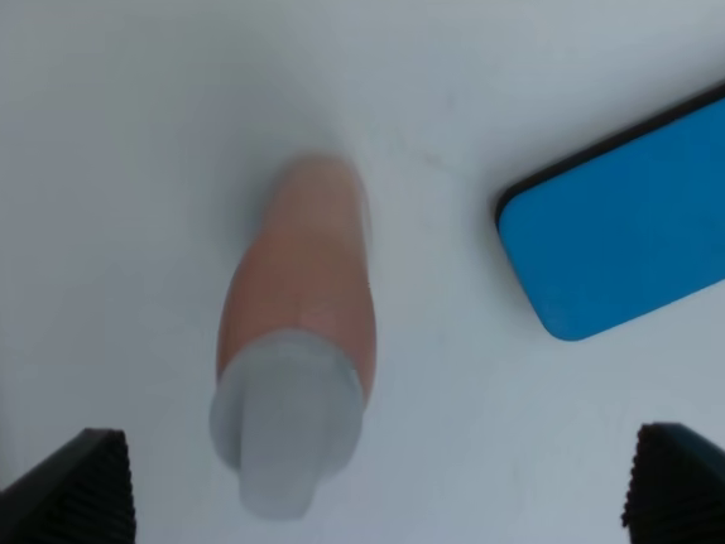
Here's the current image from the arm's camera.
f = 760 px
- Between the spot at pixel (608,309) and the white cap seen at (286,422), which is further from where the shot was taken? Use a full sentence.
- When the white cap seen at (286,422) and the spot at pixel (608,309) are compared by camera distance, the farther is the spot at pixel (608,309).
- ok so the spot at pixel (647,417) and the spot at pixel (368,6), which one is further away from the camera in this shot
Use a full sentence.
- As for the spot at pixel (647,417) and the spot at pixel (368,6), the farther away is the spot at pixel (647,417).
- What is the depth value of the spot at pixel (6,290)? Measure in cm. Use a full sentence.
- The spot at pixel (6,290) appears at a camera distance of 23 cm.
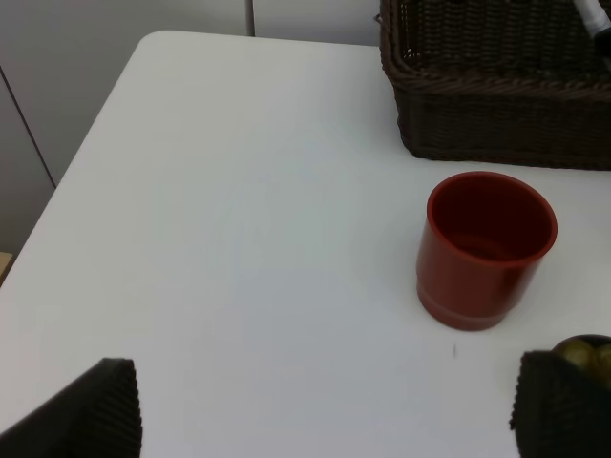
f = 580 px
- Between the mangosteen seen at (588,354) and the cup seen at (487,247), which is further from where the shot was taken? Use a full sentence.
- When the cup seen at (487,247) and the mangosteen seen at (588,354) are compared by camera distance, the farther is the cup.
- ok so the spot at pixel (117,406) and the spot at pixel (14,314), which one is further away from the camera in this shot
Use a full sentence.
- As for the spot at pixel (117,406) and the spot at pixel (14,314), the farther away is the spot at pixel (14,314).
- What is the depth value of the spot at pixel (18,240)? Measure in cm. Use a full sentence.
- The spot at pixel (18,240) appears at a camera distance of 101 cm.
